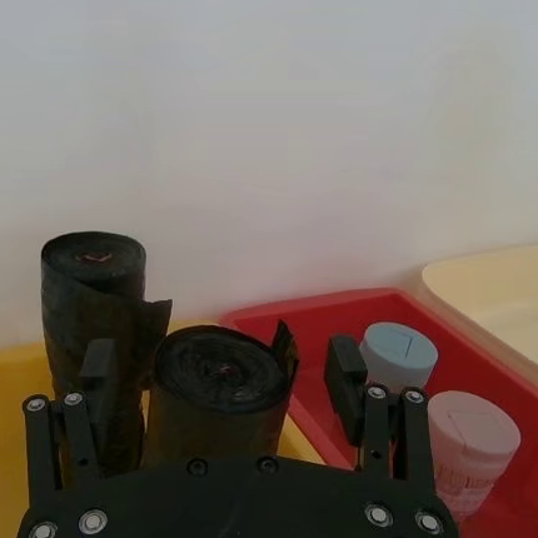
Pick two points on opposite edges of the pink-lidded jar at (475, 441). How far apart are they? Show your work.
Actual size ~ 6.4 cm
Opposite edges: (470, 394), (482, 503)
Apparent size = sqrt((482 - 470)**2 + (503 - 394)**2) = 110 px
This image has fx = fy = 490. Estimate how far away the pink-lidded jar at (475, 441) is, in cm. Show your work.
Depth = focal length * actual size / apparent size = 490 * 6.4 / 110 = 28.5 cm
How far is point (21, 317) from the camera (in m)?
0.328
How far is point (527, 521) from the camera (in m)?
0.339
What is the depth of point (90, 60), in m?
0.265
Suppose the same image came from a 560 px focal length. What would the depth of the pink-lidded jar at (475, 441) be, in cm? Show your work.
Depth = focal length * actual size / apparent size = 560 * 6.4 / 110 = 32.6 cm
